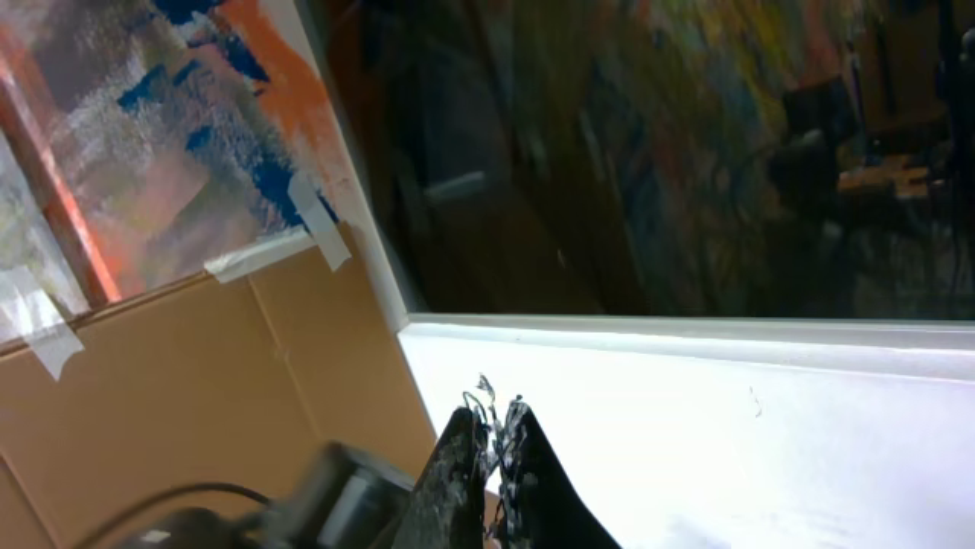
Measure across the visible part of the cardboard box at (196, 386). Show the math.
Actual span ≈ 32.7 cm
Endpoints: (176, 286), (215, 479)
Span in the image = √((215 - 176)² + (479 - 286)²) = 197 px
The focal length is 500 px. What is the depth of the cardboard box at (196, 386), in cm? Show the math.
Distance from the camera = focal length · actual span / span in the image = 500 · 32.7 / 197 = 83.0 cm
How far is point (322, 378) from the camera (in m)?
0.94
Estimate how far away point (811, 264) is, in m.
1.91
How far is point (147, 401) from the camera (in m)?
0.76
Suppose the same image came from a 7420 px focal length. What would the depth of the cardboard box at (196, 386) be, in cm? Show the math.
Distance from the camera = focal length · actual span / span in the image = 7420 · 32.7 / 197 = 1231.6 cm
